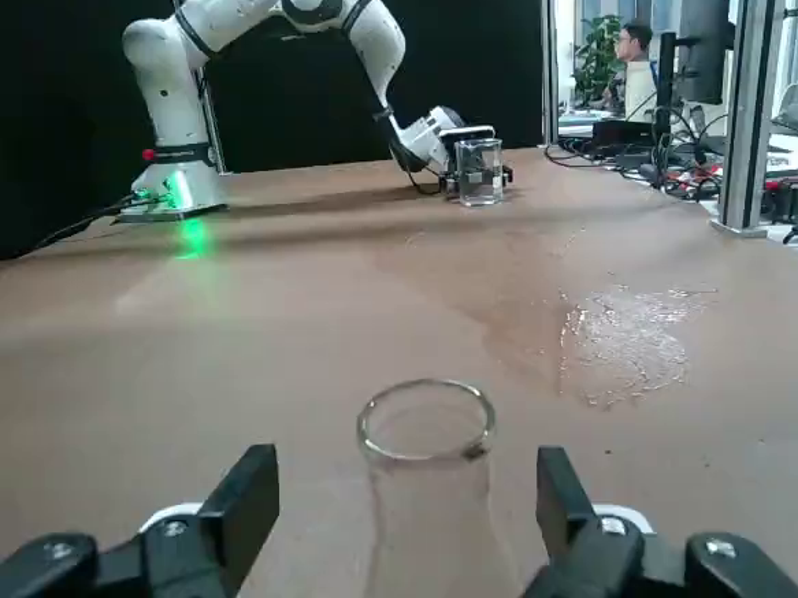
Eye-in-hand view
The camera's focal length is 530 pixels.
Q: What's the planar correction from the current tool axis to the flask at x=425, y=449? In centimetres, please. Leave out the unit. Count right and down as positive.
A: [-0.2, 8.3]
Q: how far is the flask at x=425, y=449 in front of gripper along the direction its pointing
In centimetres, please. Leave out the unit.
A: 18.2
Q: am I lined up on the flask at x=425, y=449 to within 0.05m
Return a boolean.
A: False
